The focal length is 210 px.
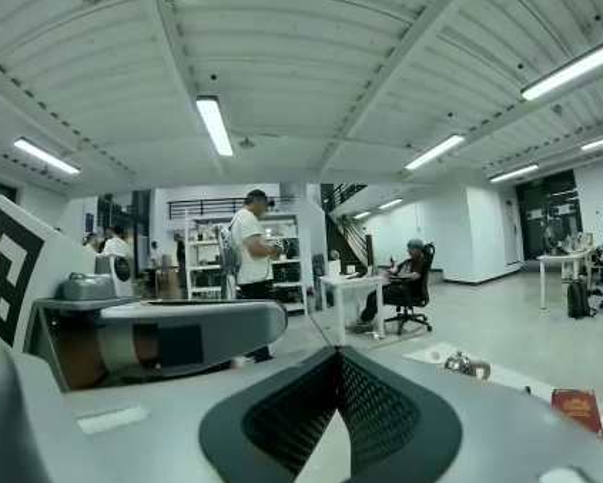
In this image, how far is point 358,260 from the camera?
6.265m

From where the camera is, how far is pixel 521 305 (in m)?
2.132

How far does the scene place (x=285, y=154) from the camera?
12.261ft

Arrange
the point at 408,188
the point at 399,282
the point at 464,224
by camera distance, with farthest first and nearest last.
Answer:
the point at 408,188
the point at 464,224
the point at 399,282

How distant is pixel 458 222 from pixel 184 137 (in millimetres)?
5624

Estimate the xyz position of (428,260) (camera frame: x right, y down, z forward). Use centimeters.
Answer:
(157.0, 23.4, 237.6)

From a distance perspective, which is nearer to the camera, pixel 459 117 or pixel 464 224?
pixel 459 117

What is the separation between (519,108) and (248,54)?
329.6 centimetres

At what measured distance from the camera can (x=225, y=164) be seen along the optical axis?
156.62 inches

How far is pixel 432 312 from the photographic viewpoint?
9.331 ft

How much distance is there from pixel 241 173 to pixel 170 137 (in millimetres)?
1674

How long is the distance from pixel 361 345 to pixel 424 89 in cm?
304.3

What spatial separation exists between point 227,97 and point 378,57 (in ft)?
5.360

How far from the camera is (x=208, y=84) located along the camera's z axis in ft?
6.254

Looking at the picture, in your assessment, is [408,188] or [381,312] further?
[408,188]

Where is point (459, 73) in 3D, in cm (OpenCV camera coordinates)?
(158.0, -181.7, 153.6)

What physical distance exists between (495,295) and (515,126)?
300.5cm

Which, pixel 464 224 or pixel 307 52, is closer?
pixel 307 52

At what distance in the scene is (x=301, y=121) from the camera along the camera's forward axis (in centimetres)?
271.8

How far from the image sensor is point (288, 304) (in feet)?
12.870

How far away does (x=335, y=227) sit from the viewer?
6340 millimetres

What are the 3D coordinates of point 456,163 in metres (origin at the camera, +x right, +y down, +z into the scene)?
(3.342, -1.768, 3.798)

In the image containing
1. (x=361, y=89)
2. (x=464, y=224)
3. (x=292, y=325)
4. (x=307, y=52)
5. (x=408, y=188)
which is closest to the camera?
(x=307, y=52)
